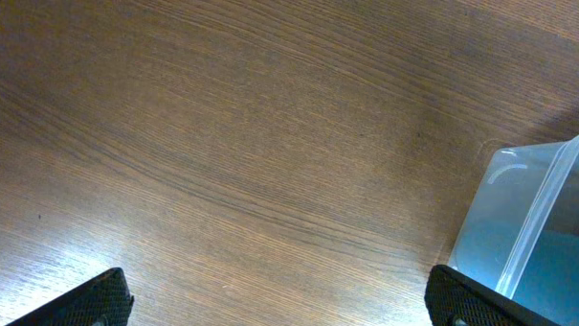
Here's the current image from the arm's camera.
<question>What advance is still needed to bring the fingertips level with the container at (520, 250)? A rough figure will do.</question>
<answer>That'd be 3 inches.</answer>
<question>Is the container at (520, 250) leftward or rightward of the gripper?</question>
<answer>Going by the photo, right.</answer>
